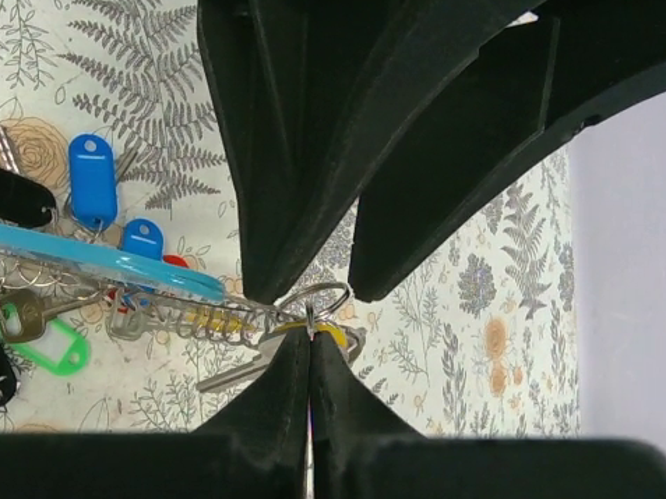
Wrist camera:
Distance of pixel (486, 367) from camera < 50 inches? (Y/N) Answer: Y
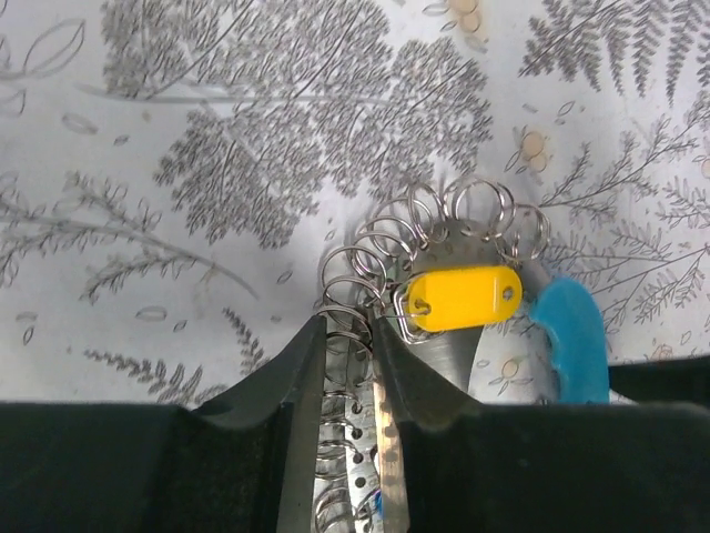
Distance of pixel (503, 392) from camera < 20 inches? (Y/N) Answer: Y
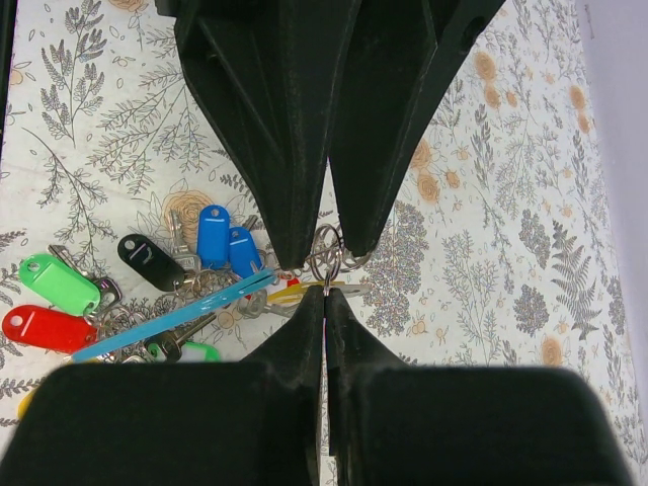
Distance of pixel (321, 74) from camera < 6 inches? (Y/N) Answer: Y
